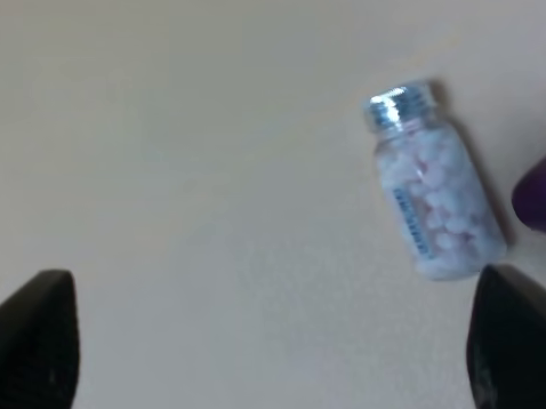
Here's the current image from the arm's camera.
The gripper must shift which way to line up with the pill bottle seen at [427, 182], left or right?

Hmm, right.

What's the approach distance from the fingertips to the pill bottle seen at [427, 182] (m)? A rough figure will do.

It's 0.16 m.

